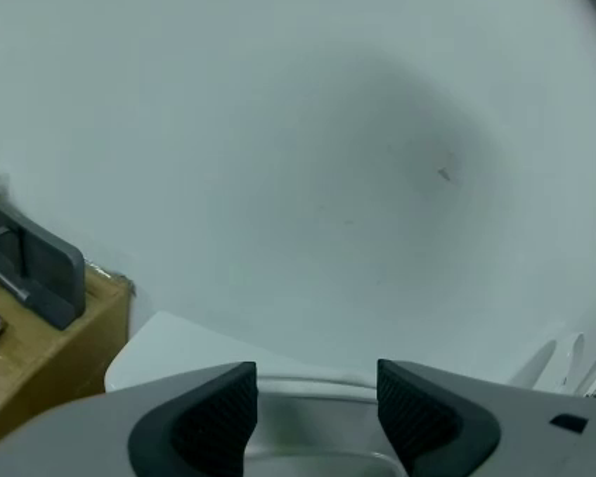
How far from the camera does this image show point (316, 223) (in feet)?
1.043

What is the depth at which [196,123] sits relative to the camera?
288 millimetres

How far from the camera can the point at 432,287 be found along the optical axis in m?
0.344

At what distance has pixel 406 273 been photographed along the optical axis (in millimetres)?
336

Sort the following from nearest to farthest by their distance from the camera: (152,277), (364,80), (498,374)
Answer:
(364,80)
(152,277)
(498,374)

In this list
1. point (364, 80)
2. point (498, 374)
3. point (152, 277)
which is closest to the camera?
point (364, 80)

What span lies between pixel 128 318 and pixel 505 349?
0.929 metres

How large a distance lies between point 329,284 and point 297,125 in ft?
0.812

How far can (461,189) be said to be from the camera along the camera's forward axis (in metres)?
0.309

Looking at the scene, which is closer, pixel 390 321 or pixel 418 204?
pixel 418 204

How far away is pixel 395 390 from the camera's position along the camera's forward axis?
0.067 meters

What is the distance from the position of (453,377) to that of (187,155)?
370 mm

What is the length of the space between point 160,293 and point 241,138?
288 millimetres

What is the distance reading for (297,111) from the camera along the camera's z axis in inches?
11.34

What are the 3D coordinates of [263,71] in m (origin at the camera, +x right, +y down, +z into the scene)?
(-0.054, -0.246, 0.275)

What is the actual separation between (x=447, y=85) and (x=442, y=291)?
376 millimetres

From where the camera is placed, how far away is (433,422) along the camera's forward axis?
0.043 metres

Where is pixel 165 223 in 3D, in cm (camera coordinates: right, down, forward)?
(-21.1, -2.8, 31.5)

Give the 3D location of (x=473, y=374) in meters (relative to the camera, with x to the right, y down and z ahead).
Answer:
(0.484, 0.373, 0.407)

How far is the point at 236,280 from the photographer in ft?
1.093

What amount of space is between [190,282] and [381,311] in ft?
1.103

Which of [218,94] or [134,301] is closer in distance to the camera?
[218,94]

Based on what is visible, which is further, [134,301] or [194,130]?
[134,301]
